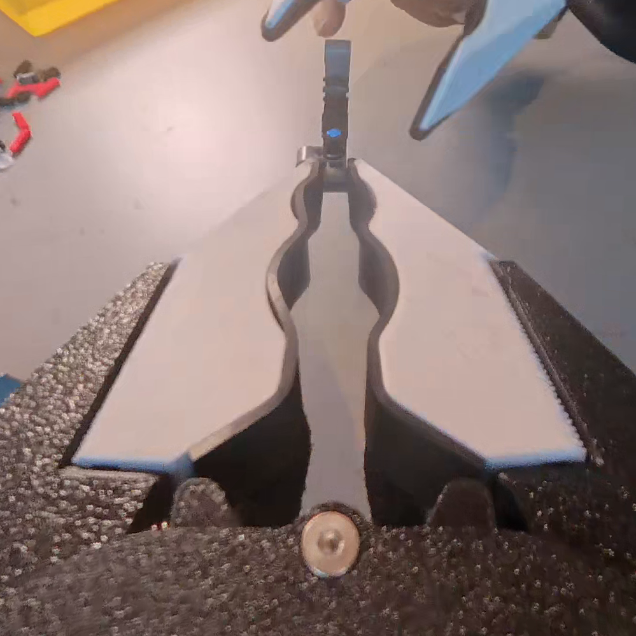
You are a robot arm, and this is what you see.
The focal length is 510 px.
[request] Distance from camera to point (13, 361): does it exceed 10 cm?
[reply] yes
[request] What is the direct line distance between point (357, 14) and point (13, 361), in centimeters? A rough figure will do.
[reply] 28 cm
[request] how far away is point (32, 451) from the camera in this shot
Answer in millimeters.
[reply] 71 mm
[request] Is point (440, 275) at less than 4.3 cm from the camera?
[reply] no
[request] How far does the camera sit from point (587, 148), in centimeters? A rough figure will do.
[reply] 24 cm
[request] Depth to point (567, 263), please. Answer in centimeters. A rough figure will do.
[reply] 22 cm
